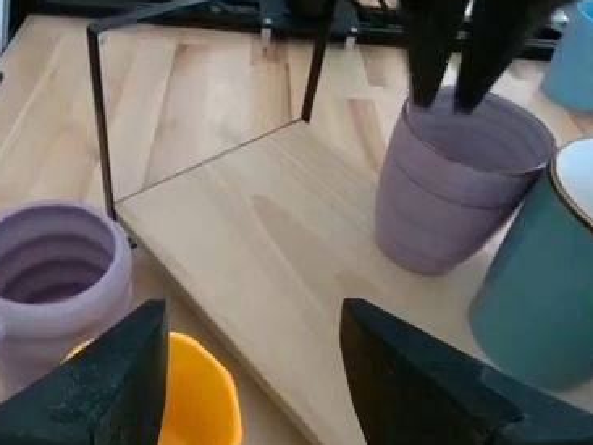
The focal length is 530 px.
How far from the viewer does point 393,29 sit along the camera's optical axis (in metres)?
0.72

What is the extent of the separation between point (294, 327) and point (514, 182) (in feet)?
0.49

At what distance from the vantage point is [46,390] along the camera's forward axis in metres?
0.06

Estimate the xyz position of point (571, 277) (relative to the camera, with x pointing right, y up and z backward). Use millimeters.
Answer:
(132, -27, -278)

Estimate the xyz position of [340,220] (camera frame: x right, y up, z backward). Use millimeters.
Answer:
(31, 1, -401)

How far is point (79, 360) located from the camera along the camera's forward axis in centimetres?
7.1

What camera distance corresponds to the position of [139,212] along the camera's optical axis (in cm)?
36.9

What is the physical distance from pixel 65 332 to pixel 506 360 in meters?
0.25

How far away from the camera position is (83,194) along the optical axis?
0.43 m

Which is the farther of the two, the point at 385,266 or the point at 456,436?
the point at 385,266

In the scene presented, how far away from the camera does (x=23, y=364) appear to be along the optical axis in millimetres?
251

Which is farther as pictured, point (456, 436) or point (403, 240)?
point (403, 240)

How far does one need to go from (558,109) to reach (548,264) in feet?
1.49

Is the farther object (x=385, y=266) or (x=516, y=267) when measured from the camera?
(x=385, y=266)

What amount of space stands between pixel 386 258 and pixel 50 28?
1.704 feet

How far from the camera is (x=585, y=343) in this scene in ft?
0.97

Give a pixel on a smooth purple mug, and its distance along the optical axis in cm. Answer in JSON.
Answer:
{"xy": [453, 191], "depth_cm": 31.2}

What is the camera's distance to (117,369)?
0.225 ft
